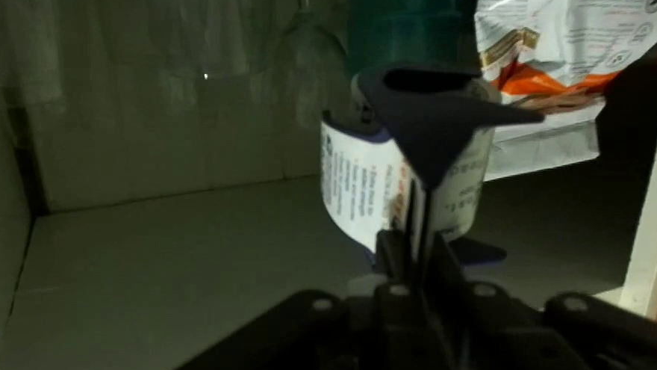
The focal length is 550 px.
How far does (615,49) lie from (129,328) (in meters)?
0.347

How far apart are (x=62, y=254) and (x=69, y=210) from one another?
9.3 cm

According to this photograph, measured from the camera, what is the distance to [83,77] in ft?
1.572

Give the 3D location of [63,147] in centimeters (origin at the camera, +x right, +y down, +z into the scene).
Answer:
(-24.6, -3.5, 50.1)

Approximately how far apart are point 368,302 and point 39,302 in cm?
34.0

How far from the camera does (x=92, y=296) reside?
392 mm

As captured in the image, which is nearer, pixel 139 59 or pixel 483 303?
pixel 483 303

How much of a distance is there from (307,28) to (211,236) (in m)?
0.194

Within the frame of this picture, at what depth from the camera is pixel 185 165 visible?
1.806 ft

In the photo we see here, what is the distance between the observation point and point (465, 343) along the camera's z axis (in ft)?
0.391

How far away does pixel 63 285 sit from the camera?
40.5 centimetres

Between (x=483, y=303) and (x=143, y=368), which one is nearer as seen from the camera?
(x=483, y=303)

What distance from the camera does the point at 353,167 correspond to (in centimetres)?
17.6

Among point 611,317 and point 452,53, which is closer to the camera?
point 611,317

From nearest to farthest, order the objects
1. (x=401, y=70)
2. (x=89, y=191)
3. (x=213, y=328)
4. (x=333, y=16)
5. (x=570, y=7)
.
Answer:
(x=401, y=70), (x=570, y=7), (x=213, y=328), (x=333, y=16), (x=89, y=191)

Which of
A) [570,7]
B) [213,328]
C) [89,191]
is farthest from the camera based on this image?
[89,191]

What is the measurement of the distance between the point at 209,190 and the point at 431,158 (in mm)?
445

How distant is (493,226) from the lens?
498 mm

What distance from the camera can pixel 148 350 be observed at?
0.335 m

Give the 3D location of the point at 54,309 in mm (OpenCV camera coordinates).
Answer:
(-193, 88, 376)

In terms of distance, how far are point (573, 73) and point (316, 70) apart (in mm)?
210

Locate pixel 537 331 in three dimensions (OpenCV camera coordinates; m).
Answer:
(0.039, 0.028, 0.103)

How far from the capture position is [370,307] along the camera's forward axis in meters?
0.127
